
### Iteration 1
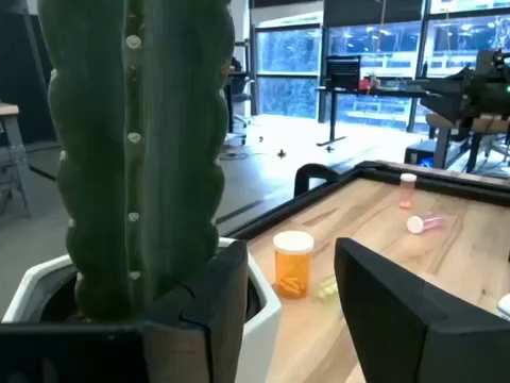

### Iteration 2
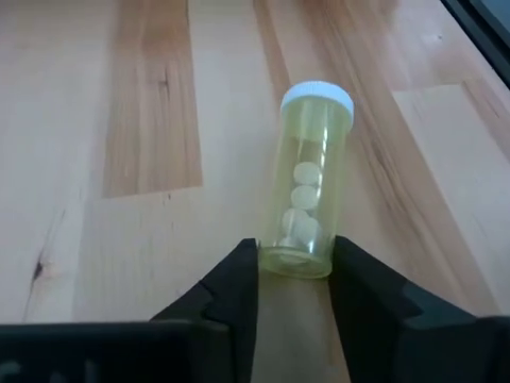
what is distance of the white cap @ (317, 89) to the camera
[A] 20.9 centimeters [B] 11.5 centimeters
B
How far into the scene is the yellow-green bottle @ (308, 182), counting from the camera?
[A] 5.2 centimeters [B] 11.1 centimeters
B
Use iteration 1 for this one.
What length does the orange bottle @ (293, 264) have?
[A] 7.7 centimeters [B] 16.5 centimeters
A
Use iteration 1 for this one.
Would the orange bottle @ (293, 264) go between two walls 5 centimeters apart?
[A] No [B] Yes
B
